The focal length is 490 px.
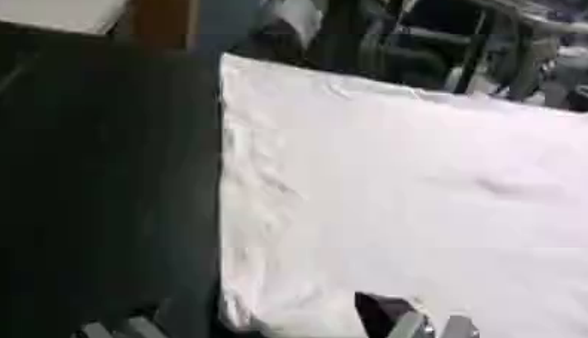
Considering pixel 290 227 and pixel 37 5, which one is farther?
pixel 37 5

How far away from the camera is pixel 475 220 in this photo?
44.5 centimetres

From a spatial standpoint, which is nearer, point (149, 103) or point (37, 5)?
point (149, 103)

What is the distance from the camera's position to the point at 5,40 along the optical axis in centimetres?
54.1

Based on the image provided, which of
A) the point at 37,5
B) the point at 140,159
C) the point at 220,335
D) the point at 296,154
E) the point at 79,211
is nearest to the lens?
the point at 220,335

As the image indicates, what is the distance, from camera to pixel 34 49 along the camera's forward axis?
0.545 metres

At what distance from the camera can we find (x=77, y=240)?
0.973 feet

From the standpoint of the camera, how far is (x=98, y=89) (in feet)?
1.632

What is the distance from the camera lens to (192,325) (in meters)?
0.262

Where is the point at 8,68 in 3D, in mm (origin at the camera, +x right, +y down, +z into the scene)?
(-296, -104, 482)

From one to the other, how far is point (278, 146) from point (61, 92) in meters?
0.223

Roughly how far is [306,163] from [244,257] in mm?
161

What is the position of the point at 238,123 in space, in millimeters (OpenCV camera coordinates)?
(-58, -46, 501)

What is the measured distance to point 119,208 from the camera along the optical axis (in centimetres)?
33.8

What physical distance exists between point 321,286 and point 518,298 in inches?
5.88

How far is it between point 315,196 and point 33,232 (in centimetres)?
22.0

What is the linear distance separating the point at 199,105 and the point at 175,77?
0.258 ft

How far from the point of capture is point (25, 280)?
256 millimetres

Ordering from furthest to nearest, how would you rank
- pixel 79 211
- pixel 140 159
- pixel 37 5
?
1. pixel 37 5
2. pixel 140 159
3. pixel 79 211

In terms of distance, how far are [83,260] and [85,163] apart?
0.376 feet

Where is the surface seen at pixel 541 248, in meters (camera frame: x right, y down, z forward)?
(0.205, 0.067, 0.428)

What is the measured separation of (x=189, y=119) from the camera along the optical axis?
49.7 cm
